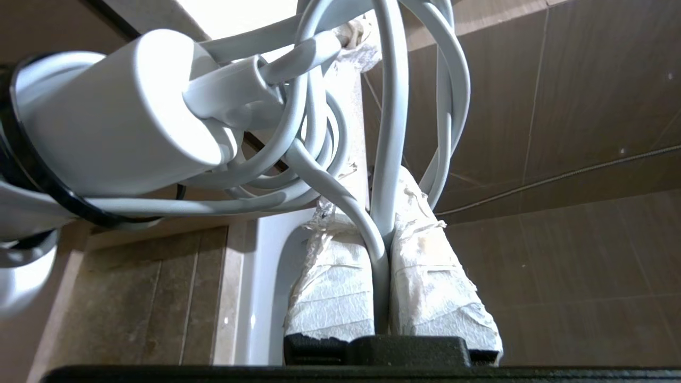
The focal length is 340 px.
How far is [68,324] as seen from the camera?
0.658 m

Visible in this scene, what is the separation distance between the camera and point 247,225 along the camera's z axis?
2.205 ft

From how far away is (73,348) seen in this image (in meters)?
0.626

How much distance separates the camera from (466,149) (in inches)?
33.30

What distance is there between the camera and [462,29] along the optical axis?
1.747 feet

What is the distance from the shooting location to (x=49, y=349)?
0.532 metres

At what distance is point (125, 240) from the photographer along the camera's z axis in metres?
0.671
